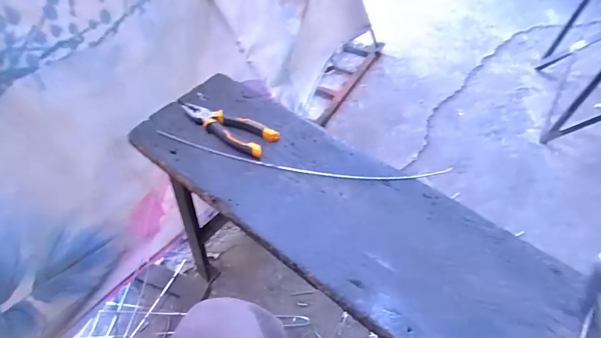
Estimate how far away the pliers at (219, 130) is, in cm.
67.6
